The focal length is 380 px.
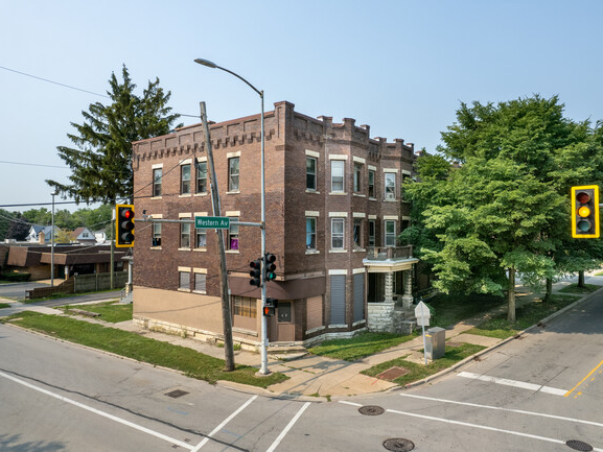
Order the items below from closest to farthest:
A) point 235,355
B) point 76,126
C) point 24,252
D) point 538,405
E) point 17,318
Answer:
1. point 538,405
2. point 235,355
3. point 17,318
4. point 76,126
5. point 24,252

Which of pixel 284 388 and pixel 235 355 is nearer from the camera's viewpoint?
pixel 284 388

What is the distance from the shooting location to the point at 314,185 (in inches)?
851

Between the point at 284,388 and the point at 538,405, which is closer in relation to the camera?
the point at 538,405

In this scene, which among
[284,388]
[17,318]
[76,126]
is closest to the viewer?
[284,388]

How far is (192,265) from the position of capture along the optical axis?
919 inches

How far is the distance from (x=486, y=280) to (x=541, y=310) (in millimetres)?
9072

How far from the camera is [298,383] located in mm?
14822

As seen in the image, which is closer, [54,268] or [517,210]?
[517,210]

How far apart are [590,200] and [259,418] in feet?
35.2

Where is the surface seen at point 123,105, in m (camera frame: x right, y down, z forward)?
(-17.11, -11.60, 37.41)

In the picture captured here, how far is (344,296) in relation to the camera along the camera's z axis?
22.0 m

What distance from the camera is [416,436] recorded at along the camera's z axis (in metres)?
10.2

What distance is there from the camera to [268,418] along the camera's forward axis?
11.7m

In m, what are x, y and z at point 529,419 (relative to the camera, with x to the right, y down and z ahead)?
(6.77, 5.75, 11.03)

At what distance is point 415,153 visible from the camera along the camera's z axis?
29.5 m

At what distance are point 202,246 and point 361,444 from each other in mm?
15967

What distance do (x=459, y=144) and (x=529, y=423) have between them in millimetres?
19658

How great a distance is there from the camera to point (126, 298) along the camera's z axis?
34.5 metres

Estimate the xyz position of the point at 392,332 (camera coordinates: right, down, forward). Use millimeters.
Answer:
(5485, 6413, 22672)

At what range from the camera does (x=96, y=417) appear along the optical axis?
12001mm

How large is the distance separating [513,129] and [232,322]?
20.1 meters

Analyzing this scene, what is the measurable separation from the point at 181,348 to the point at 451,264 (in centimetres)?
1519
